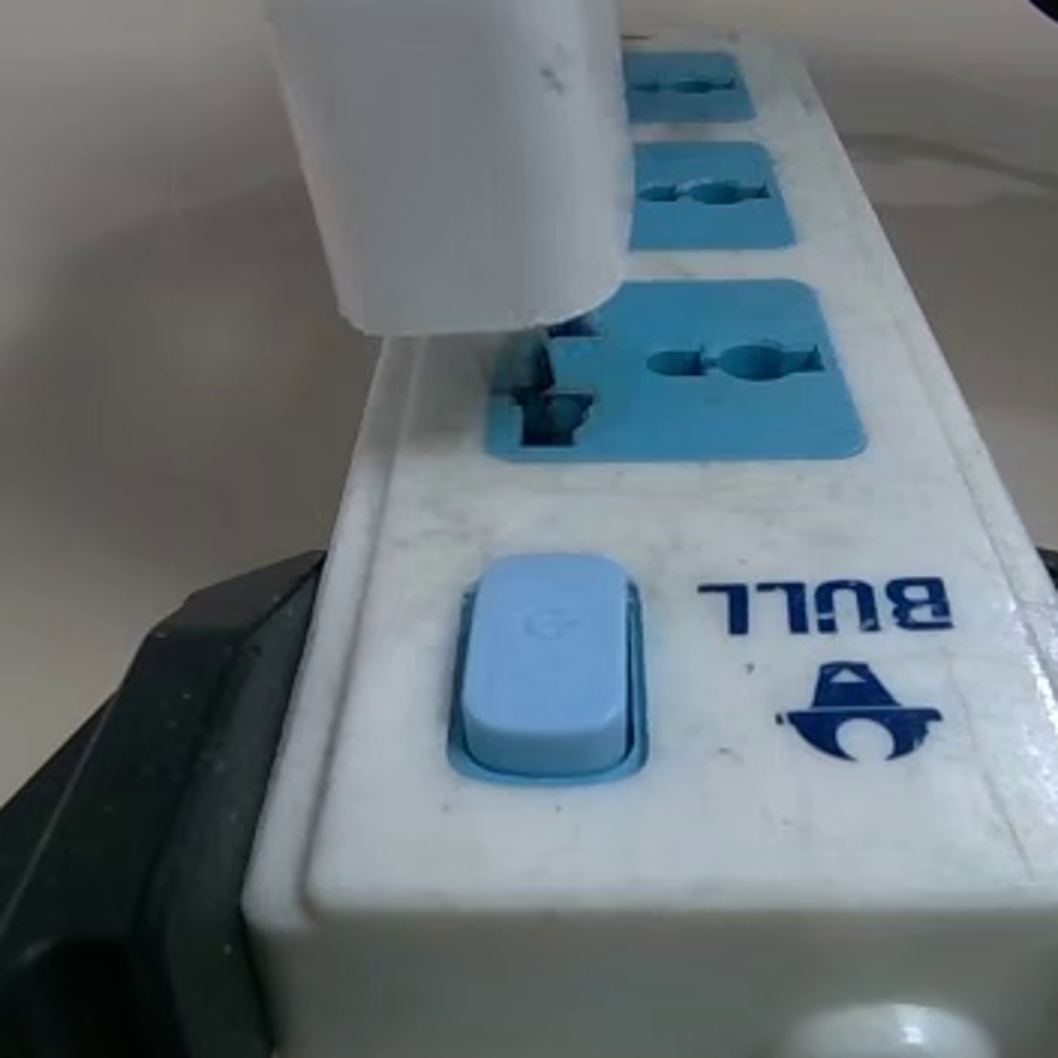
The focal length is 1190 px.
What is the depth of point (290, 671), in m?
0.084
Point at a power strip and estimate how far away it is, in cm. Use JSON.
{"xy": [879, 861], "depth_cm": 6.9}
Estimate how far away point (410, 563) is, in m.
0.090
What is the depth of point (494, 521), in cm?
9.4
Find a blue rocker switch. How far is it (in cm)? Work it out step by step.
Location: (551, 659)
Opposite edges: (461, 668), (638, 668)
Apparent size = 638 − 461 = 177 px
True size ≈ 1.2 cm
Distance = focal length × true size ÷ apparent size = 1190 × 1.2 ÷ 177 = 8.1 cm
